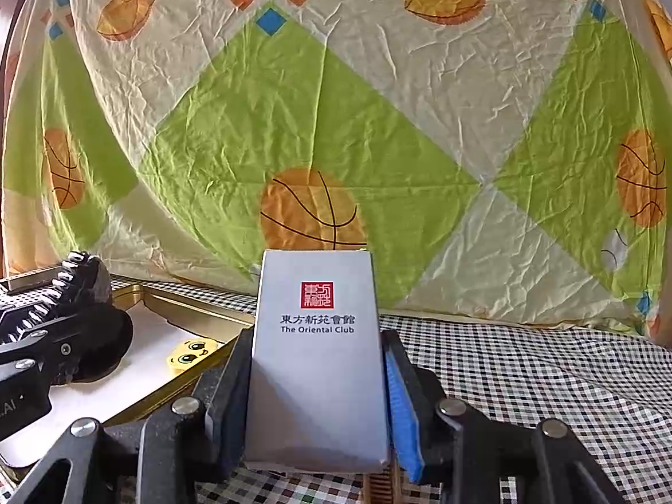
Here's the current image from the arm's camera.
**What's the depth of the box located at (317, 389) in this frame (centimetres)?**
In camera coordinates, the box located at (317, 389) has a depth of 10 centimetres.

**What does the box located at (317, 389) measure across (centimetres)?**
The width across the box located at (317, 389) works out to 4 centimetres.

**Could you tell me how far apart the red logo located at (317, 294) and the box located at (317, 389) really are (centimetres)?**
The distance of the red logo located at (317, 294) from the box located at (317, 389) is about 3 centimetres.

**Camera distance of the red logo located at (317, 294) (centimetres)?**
The camera is separated from the red logo located at (317, 294) by 12 centimetres.

